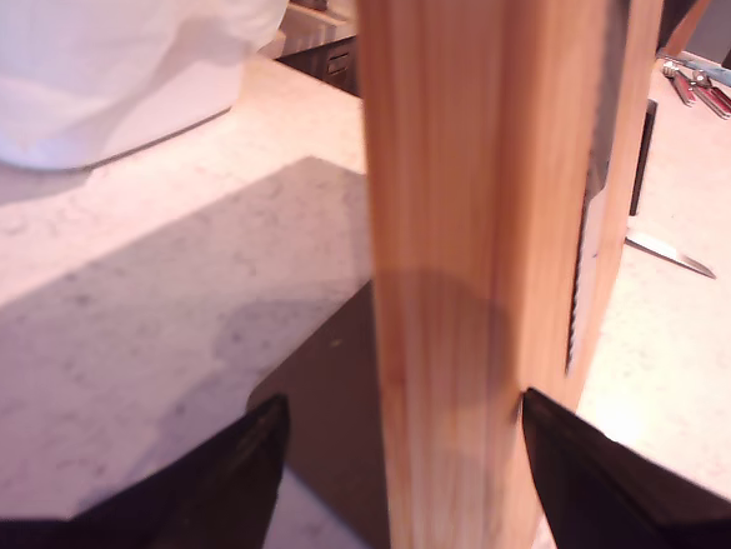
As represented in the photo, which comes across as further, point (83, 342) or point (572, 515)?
point (83, 342)

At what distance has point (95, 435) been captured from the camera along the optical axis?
20.4cm

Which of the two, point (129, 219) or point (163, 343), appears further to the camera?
point (129, 219)

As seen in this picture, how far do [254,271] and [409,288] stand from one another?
201 mm

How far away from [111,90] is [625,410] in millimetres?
311

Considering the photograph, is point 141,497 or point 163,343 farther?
point 163,343

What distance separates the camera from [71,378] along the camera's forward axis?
220 mm

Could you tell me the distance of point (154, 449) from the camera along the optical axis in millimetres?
204

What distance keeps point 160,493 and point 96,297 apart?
0.192 meters

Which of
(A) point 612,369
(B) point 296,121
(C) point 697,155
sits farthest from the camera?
(C) point 697,155

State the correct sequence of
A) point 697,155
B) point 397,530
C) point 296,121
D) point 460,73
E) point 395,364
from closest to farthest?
point 460,73, point 395,364, point 397,530, point 296,121, point 697,155

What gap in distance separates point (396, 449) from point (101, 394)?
14.0cm

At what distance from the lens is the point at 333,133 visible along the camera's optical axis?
1.487ft

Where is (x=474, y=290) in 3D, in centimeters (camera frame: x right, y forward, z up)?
(2.0, 10.1, -0.3)

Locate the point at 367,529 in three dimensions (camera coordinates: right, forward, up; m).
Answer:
(0.001, 0.197, -0.090)

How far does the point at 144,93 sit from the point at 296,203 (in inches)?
4.11

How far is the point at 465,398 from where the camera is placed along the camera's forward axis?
0.376 ft

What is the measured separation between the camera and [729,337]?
0.351 m

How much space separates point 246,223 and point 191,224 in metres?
0.030

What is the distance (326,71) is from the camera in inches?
28.42

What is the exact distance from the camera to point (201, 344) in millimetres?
248

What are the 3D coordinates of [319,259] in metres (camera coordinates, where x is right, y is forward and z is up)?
(-0.026, 0.317, 0.008)

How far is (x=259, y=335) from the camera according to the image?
0.260 meters
